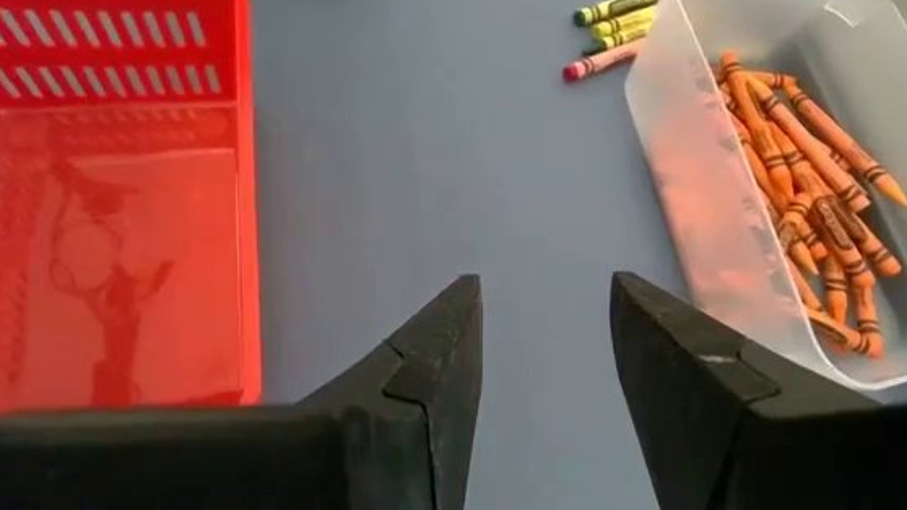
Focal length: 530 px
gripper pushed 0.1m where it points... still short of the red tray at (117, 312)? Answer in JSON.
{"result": false}
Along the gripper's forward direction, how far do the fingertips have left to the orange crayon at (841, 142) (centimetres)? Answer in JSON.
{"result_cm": 17.6}
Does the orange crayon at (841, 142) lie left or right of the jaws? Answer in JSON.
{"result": "right"}
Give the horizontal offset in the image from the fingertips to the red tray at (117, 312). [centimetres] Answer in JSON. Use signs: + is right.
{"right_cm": -14.4}
